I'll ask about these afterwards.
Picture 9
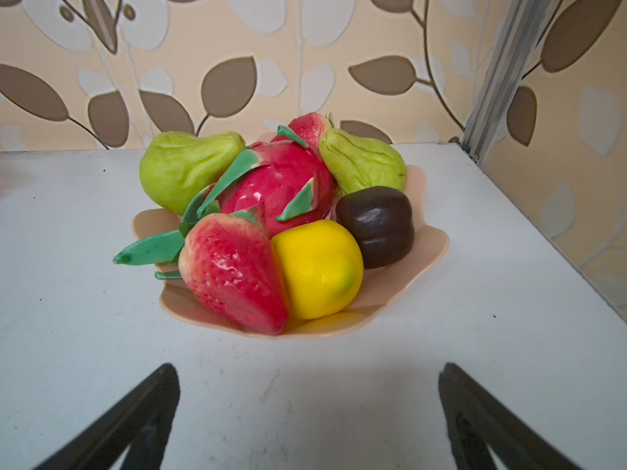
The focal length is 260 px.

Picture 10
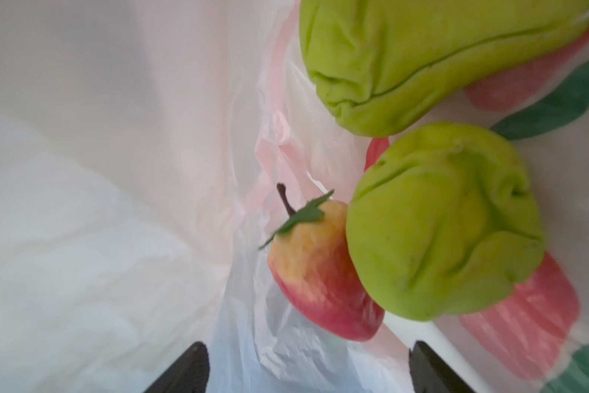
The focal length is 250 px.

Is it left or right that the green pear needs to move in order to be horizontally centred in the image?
Left
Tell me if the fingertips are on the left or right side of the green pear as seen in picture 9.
Right
